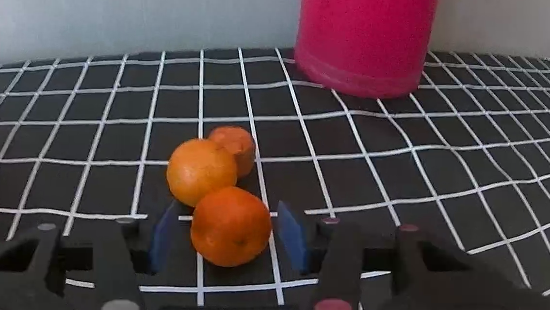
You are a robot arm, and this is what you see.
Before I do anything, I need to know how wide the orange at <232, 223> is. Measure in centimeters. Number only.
3.7
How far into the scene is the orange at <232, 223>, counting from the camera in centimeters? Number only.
16.1
